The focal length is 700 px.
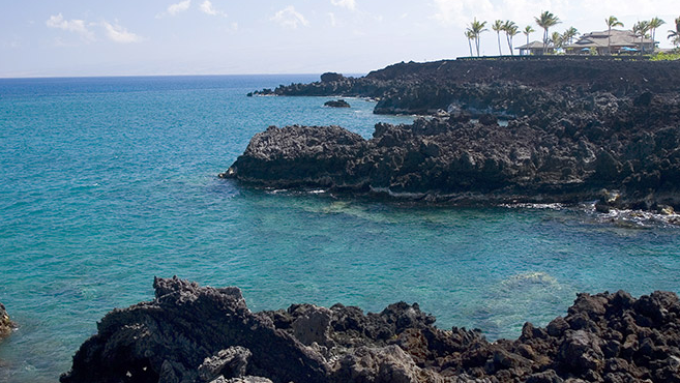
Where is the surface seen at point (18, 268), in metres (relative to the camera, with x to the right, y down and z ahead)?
(-12.53, 3.01, 27.29)

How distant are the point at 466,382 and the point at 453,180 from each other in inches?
1063

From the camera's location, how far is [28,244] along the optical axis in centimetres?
3076

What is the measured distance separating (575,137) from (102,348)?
3773 cm

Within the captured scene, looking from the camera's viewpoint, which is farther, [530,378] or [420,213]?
[420,213]

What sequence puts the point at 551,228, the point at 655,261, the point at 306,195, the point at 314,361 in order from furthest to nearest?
1. the point at 306,195
2. the point at 551,228
3. the point at 655,261
4. the point at 314,361

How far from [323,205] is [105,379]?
76.9 ft

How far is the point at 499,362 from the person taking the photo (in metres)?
14.3

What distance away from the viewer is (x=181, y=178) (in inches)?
1918

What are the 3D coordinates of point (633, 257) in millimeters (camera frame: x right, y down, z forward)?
(11671, 2608, 27367)

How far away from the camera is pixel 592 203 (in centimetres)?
3654

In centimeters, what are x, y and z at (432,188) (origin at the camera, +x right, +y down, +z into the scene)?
(520, -14, 3919)

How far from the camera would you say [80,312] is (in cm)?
2257

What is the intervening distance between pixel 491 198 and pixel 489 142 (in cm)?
738

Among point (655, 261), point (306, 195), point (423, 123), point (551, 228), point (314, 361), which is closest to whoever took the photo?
point (314, 361)

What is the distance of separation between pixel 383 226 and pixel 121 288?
1331cm

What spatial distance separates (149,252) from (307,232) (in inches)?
287

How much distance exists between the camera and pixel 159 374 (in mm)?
14718

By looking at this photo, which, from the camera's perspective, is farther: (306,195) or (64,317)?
(306,195)

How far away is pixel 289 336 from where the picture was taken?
13.5m

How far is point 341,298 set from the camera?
23498 mm

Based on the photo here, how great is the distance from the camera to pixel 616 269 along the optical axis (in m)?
25.9

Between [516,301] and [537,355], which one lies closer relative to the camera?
[537,355]
